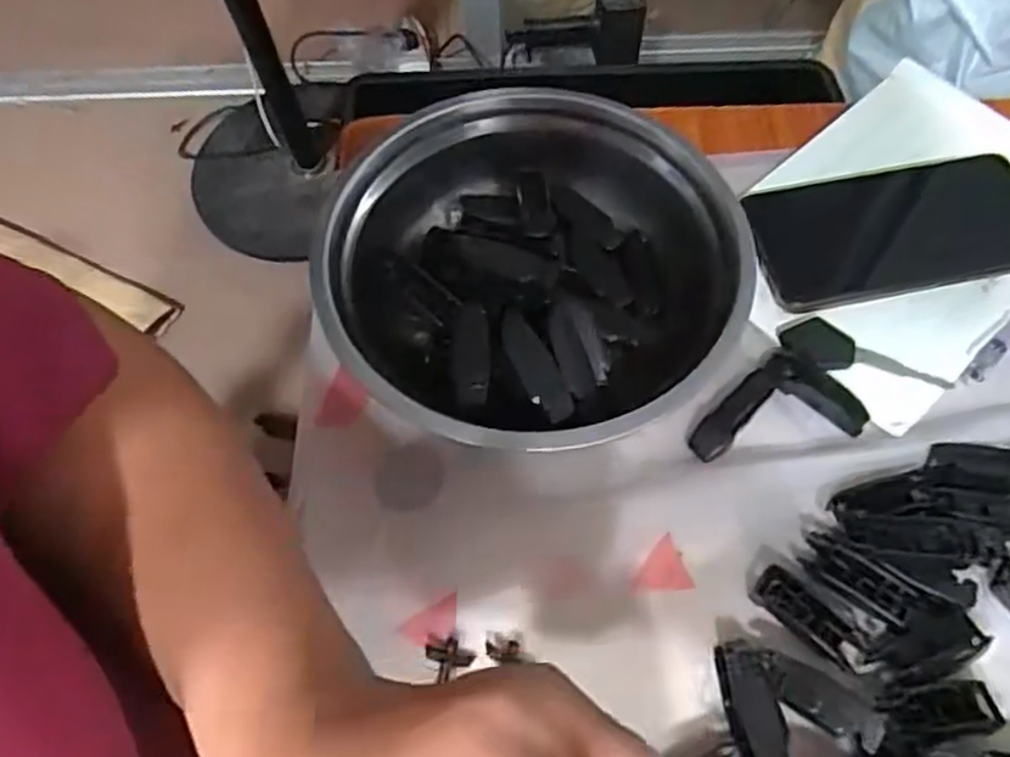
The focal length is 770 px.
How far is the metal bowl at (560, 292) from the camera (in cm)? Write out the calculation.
Edge pixels: (310, 271), (757, 271)
Physical span ≈ 22.6 cm
Span in pixels = 757 - 310 = 447 px
Depth = focal length * physical span / span in pixels = 770 * 22.6 / 447 = 38.9 cm
